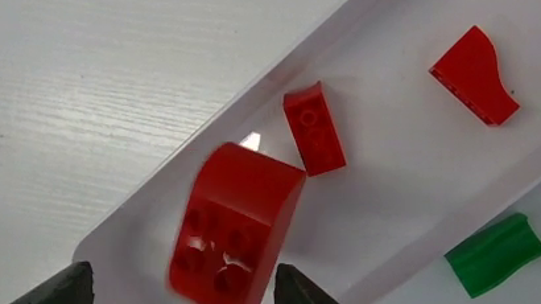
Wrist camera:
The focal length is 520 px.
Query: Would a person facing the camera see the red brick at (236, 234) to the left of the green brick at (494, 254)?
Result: No.
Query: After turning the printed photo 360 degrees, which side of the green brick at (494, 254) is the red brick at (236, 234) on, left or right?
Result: Left.
